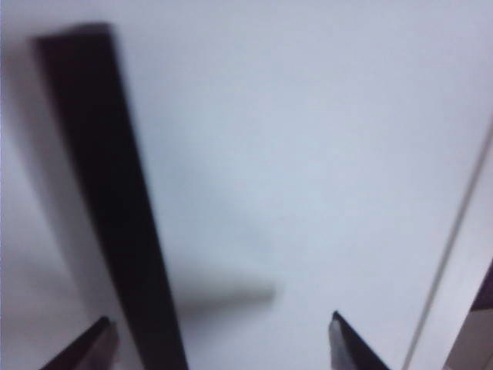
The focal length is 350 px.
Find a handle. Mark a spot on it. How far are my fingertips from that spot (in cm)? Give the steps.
Where the fingertips would meet: pixel (218, 326), depth: about 9.5 cm
Handle: pixel (108, 193), depth: about 9.0 cm
Ahead = object depth - fingertip depth = 9.0 - 9.5 = -0.5 cm
Right of the fingertips: about -2.8 cm
Down from the fingertips: about -3.6 cm
Total distance = sqrt(ahead^2 + right^2 + down^2) = sqrt((-0.5)^2 + (-2.8)^2 + (-3.6)^2) = 4.6 cm
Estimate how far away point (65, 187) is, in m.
0.087
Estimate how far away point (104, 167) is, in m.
0.087
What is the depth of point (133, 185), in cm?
9.0
